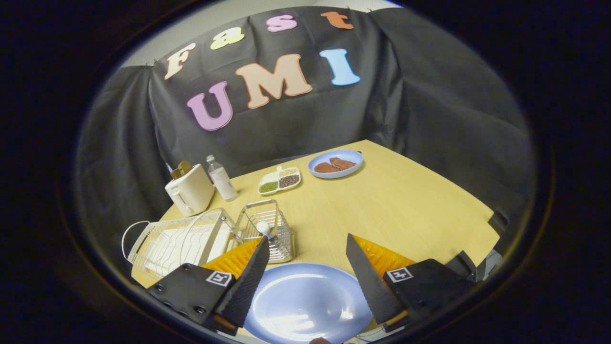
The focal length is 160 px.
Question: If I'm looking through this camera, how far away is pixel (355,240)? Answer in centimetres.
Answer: About 12.4 centimeters.

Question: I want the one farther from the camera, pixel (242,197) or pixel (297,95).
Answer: Pixel (297,95).

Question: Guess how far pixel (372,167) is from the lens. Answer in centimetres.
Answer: About 51.6 centimeters.

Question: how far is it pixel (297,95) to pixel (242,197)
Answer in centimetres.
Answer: About 66.3 centimeters.

